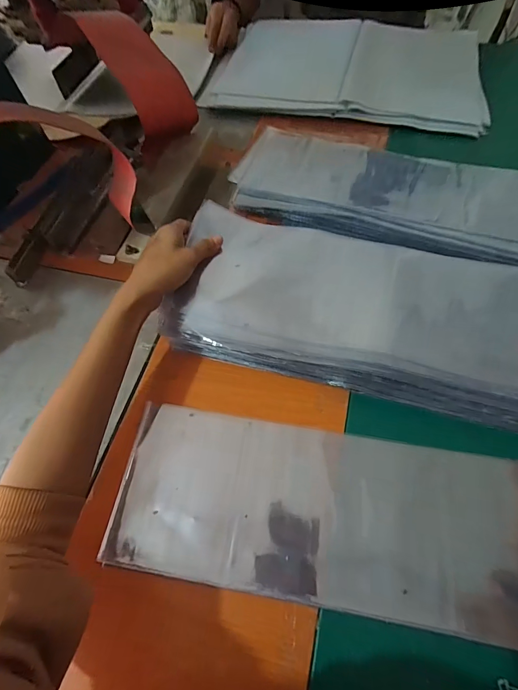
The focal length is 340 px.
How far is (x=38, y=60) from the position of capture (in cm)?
79.1

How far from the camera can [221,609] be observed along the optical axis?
0.277m

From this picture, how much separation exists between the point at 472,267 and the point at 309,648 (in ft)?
1.260

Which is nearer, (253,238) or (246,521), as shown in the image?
(246,521)

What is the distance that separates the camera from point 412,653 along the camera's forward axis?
0.262 metres

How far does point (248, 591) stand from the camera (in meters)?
0.280

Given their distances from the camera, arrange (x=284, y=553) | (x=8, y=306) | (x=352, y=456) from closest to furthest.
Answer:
(x=284, y=553)
(x=352, y=456)
(x=8, y=306)

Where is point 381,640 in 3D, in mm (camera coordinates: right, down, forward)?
(96, 232, 266)

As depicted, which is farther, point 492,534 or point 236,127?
point 236,127

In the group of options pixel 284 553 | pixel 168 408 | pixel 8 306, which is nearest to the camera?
pixel 284 553

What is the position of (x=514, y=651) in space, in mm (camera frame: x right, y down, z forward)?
(189, 226, 250)

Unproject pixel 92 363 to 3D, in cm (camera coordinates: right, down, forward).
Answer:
(-13.8, 1.6, 28.2)

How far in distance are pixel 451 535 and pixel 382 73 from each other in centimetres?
71.7

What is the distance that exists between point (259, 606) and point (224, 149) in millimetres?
610

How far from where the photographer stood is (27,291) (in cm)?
45.3

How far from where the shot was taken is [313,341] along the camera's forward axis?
0.336 metres

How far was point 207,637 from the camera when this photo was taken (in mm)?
270

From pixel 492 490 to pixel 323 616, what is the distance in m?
0.185

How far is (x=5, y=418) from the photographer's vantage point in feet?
1.214

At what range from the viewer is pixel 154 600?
11.07 inches

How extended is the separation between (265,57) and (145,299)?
636mm

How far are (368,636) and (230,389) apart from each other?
0.788 ft

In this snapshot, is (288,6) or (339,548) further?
(288,6)
